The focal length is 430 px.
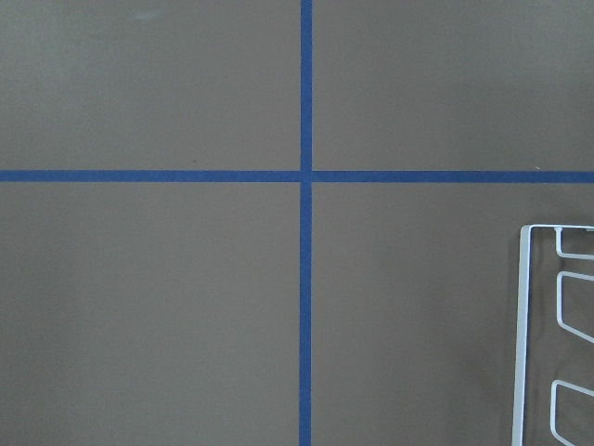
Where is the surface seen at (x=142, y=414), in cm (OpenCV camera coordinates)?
(-13.5, 16.6, 37.5)

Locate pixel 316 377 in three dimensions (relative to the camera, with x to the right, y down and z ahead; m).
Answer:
(0.016, 0.132, 0.372)

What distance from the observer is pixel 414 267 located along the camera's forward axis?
1.220ft

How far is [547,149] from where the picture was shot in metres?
0.37

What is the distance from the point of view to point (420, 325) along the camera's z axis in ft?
1.21

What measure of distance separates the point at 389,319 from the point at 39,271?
312mm

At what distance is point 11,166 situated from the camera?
0.39 meters

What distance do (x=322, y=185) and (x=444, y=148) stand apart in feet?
0.36

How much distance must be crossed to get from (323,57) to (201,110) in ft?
0.39

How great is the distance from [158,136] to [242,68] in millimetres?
96

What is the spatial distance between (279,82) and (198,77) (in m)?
0.07

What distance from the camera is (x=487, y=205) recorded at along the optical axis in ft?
1.22

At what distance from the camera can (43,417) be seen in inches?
14.89

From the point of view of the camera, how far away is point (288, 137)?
38.0cm

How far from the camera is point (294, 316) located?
37.4 centimetres

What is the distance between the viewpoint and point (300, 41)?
1.253 ft

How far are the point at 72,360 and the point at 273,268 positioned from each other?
0.19 m

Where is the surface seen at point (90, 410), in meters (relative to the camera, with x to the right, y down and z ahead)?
(-0.181, 0.163, 0.377)
